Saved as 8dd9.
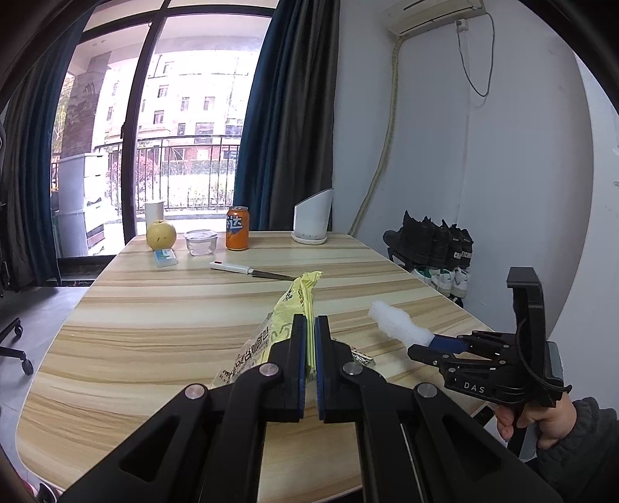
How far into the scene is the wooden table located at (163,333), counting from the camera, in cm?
28.5 centimeters

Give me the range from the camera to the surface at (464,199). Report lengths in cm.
103.3 centimeters

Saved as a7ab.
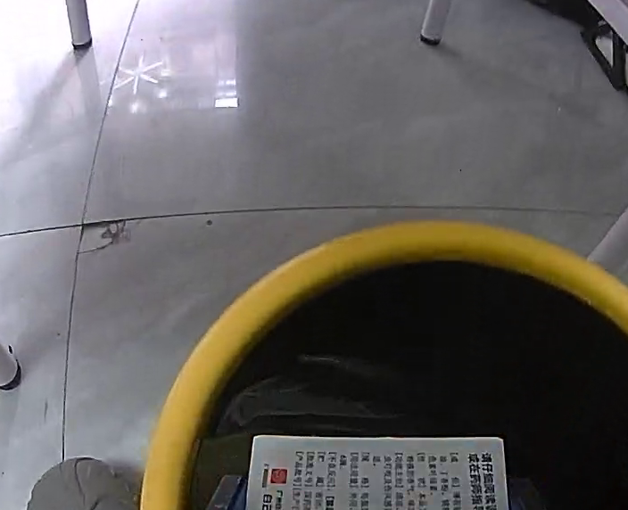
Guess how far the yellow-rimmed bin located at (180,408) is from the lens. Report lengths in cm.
16.3 centimeters

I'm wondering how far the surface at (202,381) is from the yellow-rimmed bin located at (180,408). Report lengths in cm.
1.2 centimeters

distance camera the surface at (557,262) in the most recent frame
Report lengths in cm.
21.5 centimeters

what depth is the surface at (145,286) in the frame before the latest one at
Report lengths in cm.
38.5 centimeters

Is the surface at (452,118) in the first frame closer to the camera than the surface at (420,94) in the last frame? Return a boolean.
false

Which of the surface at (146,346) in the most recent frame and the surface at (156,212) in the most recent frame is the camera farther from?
the surface at (156,212) in the most recent frame

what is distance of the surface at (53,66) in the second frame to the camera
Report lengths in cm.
65.8 centimeters

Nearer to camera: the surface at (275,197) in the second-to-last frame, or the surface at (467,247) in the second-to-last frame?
the surface at (467,247) in the second-to-last frame

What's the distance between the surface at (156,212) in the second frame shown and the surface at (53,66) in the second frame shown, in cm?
33.1 centimeters

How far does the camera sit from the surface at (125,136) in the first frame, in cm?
101.8 centimeters

